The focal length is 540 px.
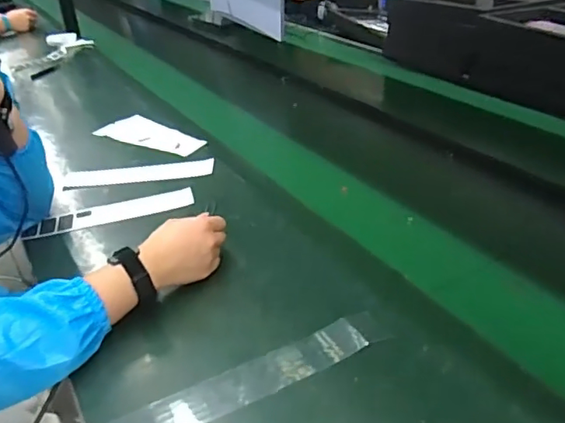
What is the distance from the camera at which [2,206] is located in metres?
0.770

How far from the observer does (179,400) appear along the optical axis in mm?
522

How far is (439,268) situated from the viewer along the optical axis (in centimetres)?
65.7

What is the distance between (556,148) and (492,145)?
0.551 feet

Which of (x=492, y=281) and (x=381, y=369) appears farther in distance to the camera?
(x=492, y=281)

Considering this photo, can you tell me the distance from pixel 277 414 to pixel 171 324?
187mm

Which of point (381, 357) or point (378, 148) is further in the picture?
point (378, 148)

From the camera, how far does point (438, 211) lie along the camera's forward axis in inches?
37.00

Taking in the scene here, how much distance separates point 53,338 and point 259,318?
0.226m

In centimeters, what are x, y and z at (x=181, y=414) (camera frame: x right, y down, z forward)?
(-9.7, 19.5, 50.3)

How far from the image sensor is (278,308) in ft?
2.090

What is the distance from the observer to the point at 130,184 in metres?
0.924

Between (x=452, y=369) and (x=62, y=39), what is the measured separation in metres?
1.690

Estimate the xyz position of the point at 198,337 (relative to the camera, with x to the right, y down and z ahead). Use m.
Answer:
(-0.097, 0.146, 0.613)

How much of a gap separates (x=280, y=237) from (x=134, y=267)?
0.716 feet

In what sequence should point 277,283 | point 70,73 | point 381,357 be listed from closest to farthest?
1. point 381,357
2. point 277,283
3. point 70,73

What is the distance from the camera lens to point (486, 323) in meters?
0.582

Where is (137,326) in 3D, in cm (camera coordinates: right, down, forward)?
(-17.0, 13.5, 61.9)

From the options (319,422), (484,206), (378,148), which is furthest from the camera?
(378,148)

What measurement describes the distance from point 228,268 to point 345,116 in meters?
0.559

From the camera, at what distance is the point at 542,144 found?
1.363m

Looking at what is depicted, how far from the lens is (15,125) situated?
692 millimetres

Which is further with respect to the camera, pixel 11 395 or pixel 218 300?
pixel 218 300
